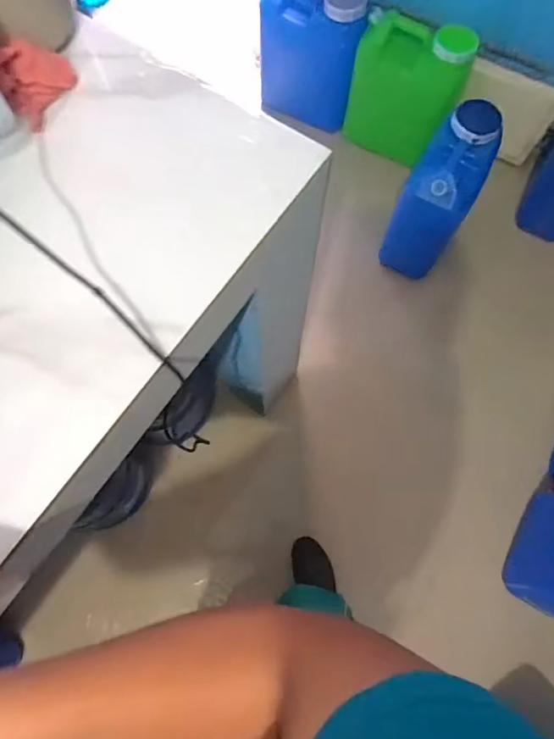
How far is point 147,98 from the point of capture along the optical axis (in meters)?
0.624

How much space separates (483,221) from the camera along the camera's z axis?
169.5cm

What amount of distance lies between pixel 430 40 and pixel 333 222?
22.19 inches

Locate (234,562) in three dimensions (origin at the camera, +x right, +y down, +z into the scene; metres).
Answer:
(-0.142, 0.639, 1.576)

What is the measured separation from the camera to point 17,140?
58.9 centimetres

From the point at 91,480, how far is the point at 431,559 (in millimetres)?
1164

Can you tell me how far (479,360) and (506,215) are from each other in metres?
0.548

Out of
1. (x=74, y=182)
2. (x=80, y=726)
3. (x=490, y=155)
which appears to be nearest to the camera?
(x=80, y=726)

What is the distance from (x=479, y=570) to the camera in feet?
4.266

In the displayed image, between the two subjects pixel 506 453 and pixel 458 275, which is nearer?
pixel 506 453

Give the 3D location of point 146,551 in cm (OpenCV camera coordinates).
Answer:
(-34.3, 47.6, 124.3)

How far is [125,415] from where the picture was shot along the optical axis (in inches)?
19.62

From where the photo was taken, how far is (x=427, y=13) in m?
1.396

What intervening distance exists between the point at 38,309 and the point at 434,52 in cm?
135.5

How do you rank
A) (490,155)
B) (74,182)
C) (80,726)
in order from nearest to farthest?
(80,726) → (74,182) → (490,155)

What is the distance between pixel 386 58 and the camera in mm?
1399

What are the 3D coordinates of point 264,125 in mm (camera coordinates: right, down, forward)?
(-17, -334, 651)

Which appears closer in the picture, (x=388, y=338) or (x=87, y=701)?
(x=87, y=701)

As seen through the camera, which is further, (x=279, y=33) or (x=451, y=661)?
(x=279, y=33)

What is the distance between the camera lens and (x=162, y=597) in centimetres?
120.6

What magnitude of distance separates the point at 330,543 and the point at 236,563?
1.052 feet

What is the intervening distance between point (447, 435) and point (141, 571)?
0.975 m

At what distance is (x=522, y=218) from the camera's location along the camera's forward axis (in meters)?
1.641
